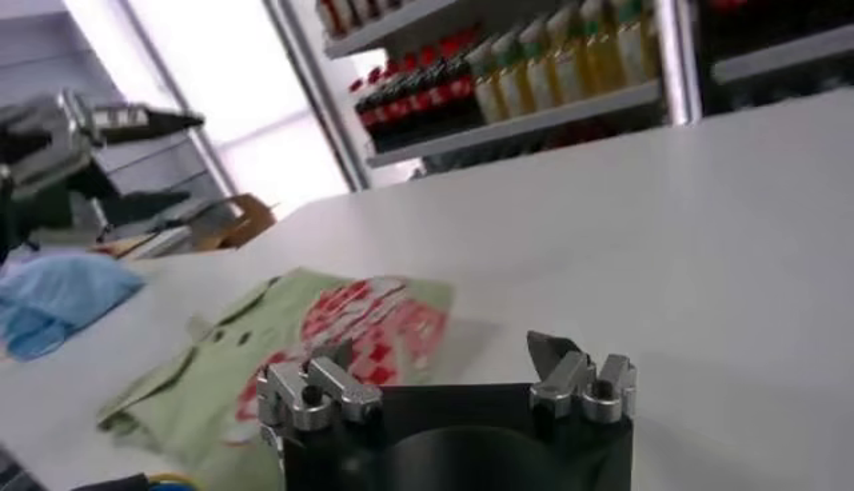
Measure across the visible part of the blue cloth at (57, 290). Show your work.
Real size ≈ 14.8 cm
Endpoints: (36, 261), (83, 327)
Size in pixels = √((83 − 36)² + (327 − 261)²) = 81 px
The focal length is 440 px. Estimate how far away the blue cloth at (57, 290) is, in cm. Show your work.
Depth = focal length × real size ÷ size in pixels = 440 × 14.8 ÷ 81 = 80.4 cm
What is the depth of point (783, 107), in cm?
46.3
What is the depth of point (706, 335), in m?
0.262
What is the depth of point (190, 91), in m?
2.782
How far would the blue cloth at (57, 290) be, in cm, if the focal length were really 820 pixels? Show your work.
Depth = focal length × real size ÷ size in pixels = 820 × 14.8 ÷ 81 = 149.8 cm
